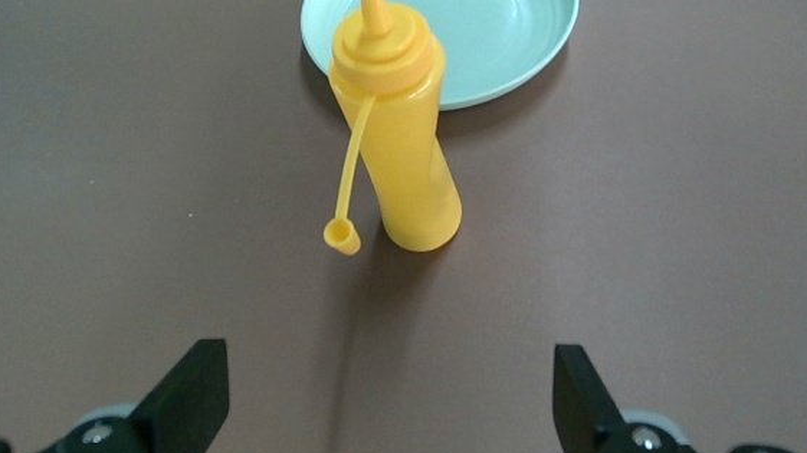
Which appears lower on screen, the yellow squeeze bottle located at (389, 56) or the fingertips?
The fingertips are lower in the photo.

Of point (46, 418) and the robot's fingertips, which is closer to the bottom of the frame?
Point (46, 418) is nearer the bottom of the frame than the robot's fingertips.

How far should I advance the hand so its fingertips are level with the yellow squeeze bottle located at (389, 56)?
Something like 4.6cm.

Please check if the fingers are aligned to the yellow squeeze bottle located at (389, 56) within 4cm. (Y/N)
N.

